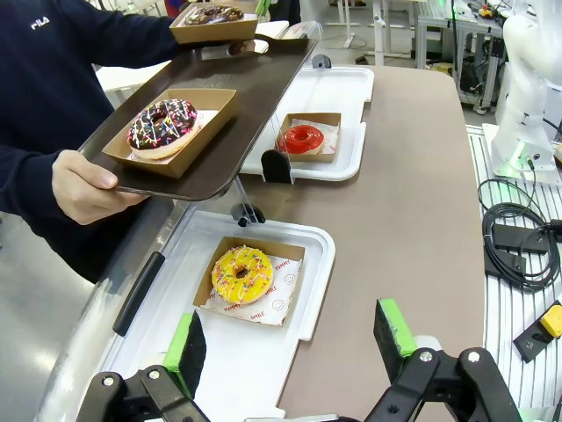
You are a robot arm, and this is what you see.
Does reaching the yellow donut at (242, 272) with the camera take a longer move than reaching the nut donut at (162, 127)?

yes

Which of the yellow donut at (242, 272) or the nut donut at (162, 127) sits with a smaller gap to the image's upper border?

the nut donut

Cropping away the half of the image without the nut donut at (162, 127), which half would be kept, right or left?

left

Assuming x increases rightward, does the nut donut at (162, 127) have a smaller x-coordinate than the image's centre pixel?

yes

Pulled directly away from the camera, would the nut donut at (162, 127) lead the way ahead of the yellow donut at (242, 272)?

no

